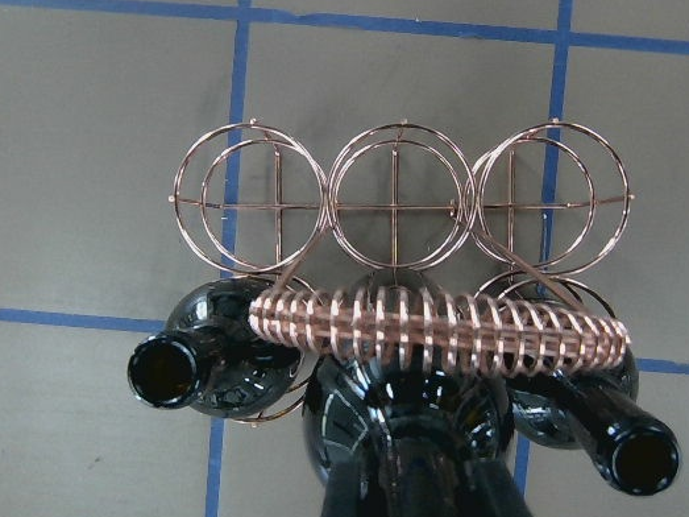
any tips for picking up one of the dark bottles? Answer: Grip it firmly but gently since it looks like smooth glass, and lift it clear of the wire without knocking its neighbors.
Which is at a greater distance from the camera, the wine basket at pixel x=448, y=329 or the spot at x=465, y=215? Answer: the spot at x=465, y=215
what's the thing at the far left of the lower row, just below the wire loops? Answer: It's a dark, shiny bottle with its open mouth facing the camera.
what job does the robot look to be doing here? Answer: loading or unloading a bottle rack
